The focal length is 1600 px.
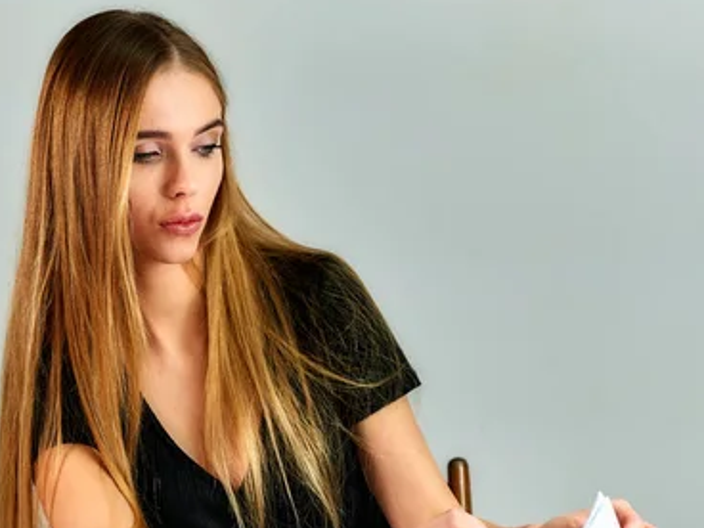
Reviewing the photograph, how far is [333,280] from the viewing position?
1998 mm

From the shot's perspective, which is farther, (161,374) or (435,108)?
(435,108)

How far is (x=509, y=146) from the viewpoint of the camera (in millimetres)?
3228

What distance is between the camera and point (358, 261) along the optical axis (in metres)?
3.20

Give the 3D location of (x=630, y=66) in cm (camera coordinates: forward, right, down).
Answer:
(324, 56, -40)

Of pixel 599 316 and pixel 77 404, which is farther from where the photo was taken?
pixel 599 316

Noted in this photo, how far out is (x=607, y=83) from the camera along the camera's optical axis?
10.6ft

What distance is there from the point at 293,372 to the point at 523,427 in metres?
1.43

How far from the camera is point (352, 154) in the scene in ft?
10.5

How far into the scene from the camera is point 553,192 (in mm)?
3234

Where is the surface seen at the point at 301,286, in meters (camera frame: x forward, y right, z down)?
(1.99, -0.06, 0.03)

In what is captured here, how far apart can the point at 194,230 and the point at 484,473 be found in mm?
1588

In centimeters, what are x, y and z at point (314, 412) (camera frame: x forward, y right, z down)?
(191, -4, 18)

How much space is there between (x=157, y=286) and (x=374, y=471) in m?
0.34

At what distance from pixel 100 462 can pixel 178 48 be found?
489 mm

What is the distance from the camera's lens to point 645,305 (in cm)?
326

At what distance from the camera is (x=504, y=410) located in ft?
10.7

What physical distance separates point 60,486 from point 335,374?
1.21ft

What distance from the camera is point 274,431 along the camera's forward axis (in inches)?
74.0

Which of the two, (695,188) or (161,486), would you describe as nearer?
(161,486)

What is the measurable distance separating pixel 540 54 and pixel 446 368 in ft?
2.16
